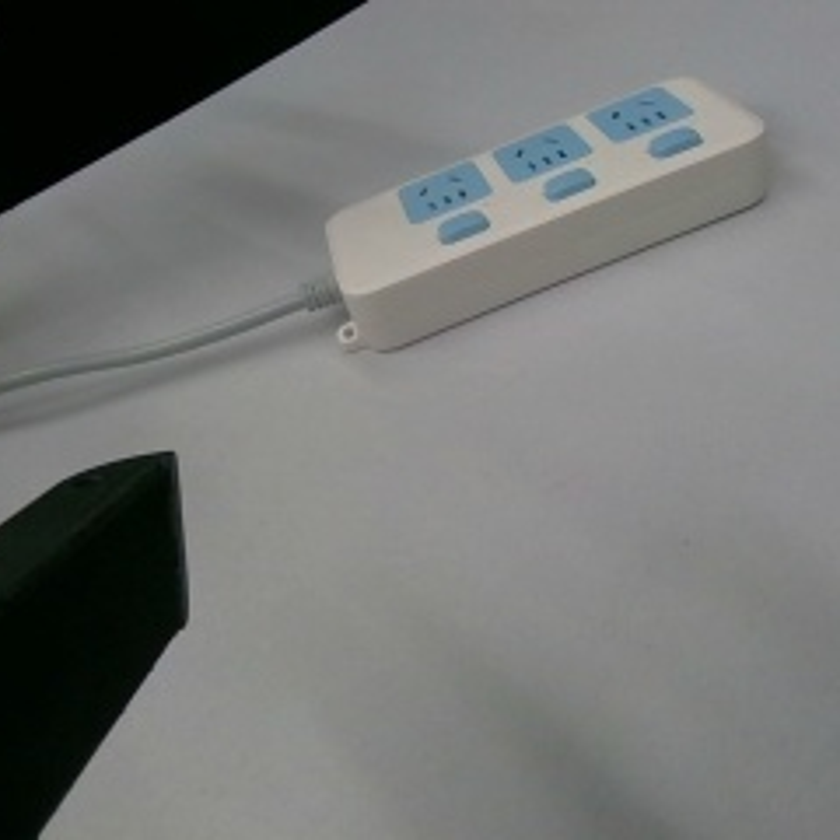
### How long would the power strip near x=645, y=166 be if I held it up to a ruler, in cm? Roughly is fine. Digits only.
16

